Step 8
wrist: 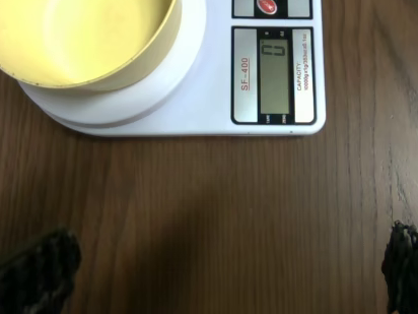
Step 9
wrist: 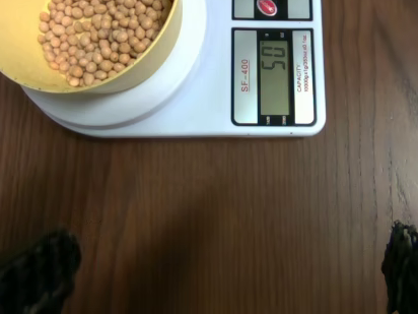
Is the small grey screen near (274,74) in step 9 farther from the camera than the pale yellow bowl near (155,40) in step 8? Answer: Yes.
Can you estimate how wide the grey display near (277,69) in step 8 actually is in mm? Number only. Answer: 20
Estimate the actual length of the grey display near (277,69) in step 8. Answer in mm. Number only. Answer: 52
